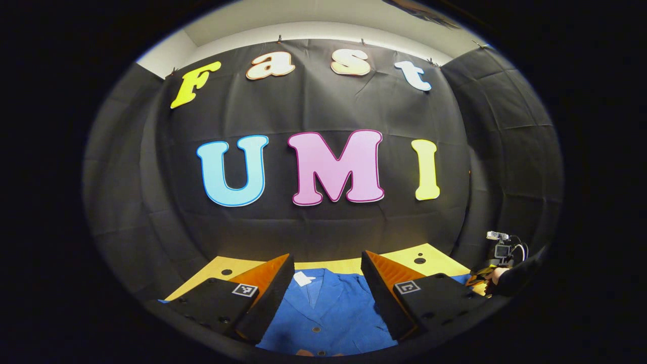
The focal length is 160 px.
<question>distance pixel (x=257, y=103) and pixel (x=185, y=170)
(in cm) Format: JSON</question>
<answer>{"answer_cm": 50.1}</answer>
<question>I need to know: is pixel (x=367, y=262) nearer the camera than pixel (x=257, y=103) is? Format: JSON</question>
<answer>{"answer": true}</answer>
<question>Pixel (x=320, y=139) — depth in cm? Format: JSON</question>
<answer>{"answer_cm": 57.6}</answer>
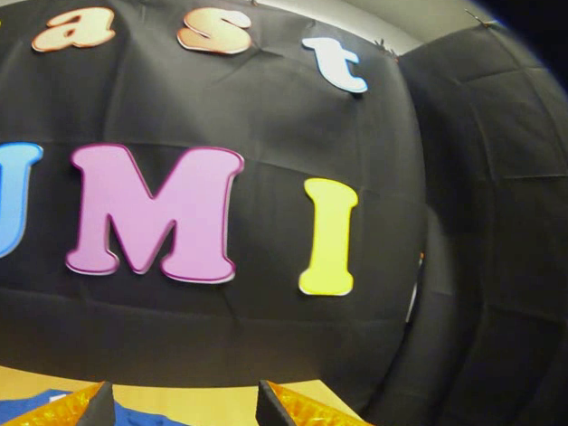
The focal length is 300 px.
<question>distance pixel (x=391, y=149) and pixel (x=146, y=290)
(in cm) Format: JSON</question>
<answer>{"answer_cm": 85.1}</answer>
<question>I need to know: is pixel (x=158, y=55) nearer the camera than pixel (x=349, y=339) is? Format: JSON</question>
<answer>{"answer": true}</answer>
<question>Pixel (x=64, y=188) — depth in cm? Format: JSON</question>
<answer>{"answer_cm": 47.0}</answer>
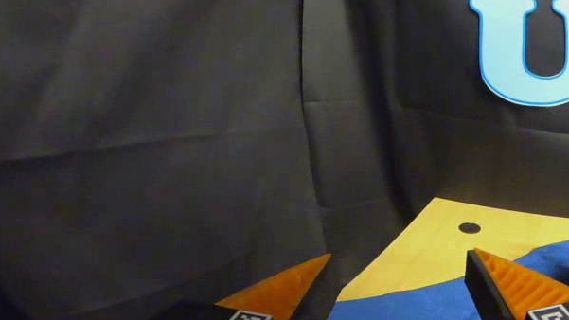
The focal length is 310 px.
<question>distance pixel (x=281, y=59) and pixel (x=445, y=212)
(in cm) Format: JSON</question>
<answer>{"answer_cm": 61.1}</answer>
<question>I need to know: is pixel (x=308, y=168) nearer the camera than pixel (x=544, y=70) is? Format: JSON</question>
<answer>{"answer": false}</answer>
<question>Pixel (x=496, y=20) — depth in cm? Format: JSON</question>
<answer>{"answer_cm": 49.3}</answer>
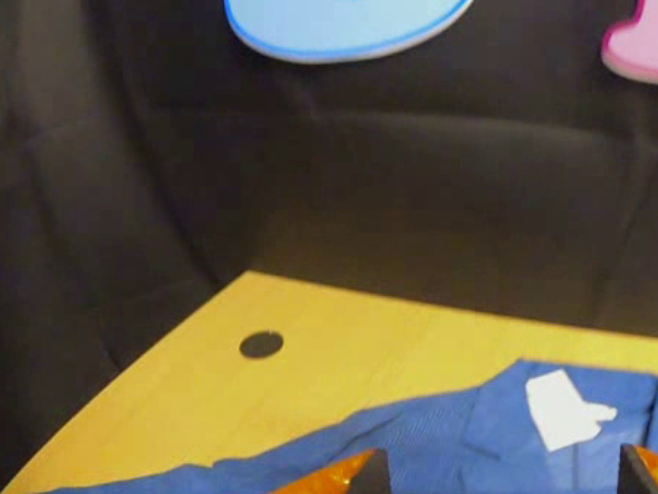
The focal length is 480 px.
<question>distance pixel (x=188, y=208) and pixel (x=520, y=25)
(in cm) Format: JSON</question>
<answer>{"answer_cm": 49.6}</answer>
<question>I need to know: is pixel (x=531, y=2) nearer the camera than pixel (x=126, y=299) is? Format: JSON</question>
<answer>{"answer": true}</answer>
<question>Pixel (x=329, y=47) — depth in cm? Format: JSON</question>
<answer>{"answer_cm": 42.7}</answer>
